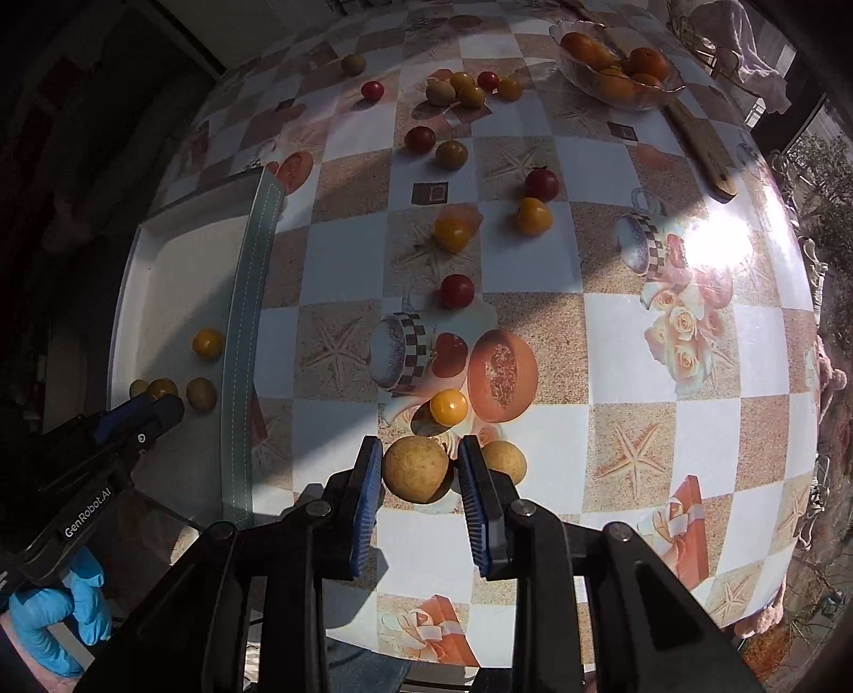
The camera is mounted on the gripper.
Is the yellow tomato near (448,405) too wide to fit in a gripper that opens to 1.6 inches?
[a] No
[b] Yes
[a] No
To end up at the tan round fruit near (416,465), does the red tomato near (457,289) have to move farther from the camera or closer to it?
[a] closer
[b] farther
[a] closer
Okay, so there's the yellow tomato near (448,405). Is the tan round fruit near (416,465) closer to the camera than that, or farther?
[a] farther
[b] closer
[b] closer
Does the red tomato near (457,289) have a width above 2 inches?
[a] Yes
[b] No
[b] No
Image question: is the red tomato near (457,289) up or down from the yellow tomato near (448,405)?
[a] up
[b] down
[a] up
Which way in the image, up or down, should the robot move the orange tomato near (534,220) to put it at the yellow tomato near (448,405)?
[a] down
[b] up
[a] down
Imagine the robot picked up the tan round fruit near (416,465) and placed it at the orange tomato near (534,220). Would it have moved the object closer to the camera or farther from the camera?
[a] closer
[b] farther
[b] farther
